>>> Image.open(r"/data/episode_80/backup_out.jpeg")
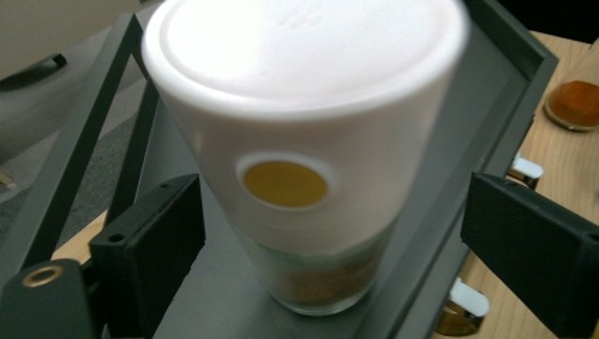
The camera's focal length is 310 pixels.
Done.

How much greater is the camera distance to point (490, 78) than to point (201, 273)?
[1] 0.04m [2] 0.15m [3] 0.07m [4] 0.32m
[3]
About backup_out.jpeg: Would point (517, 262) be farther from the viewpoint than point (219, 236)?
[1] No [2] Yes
[1]
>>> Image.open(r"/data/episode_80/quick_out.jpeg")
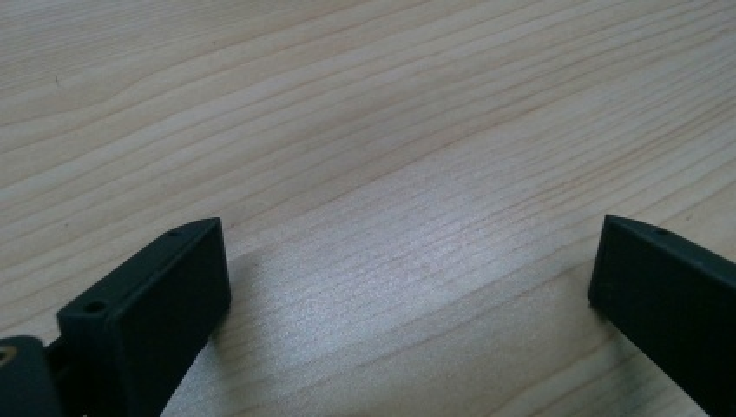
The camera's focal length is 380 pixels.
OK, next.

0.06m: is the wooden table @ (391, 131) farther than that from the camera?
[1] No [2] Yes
[2]
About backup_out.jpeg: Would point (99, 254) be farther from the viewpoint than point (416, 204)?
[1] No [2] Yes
[1]
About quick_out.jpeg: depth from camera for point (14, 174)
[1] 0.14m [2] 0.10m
[1]
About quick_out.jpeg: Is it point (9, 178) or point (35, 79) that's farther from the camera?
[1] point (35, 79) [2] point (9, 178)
[1]
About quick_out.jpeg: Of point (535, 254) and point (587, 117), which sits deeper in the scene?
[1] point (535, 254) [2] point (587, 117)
[2]
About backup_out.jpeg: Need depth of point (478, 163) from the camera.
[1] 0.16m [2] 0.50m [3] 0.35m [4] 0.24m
[4]
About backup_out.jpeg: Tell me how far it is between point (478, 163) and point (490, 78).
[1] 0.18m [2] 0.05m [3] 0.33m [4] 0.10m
[4]
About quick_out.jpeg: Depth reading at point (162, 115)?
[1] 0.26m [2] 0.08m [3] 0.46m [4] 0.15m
[4]
